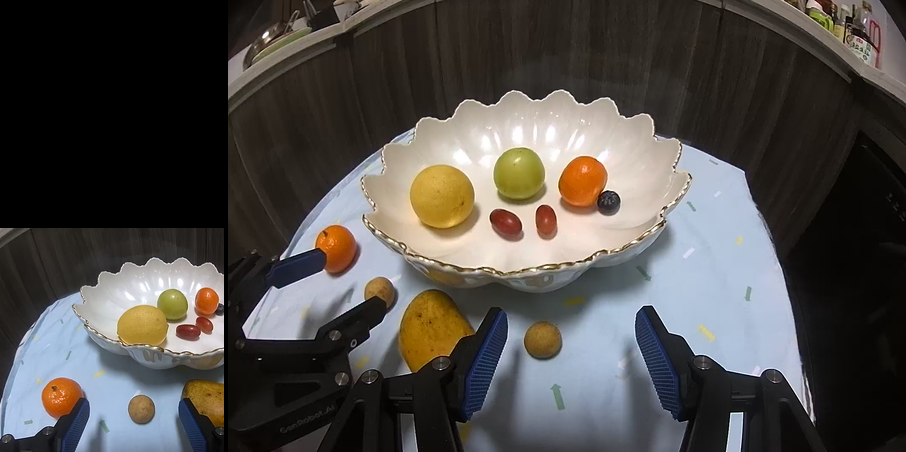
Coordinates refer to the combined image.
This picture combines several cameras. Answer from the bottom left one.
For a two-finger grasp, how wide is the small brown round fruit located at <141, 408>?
roughly 0.025 m

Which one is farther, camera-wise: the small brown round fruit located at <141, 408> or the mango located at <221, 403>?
the small brown round fruit

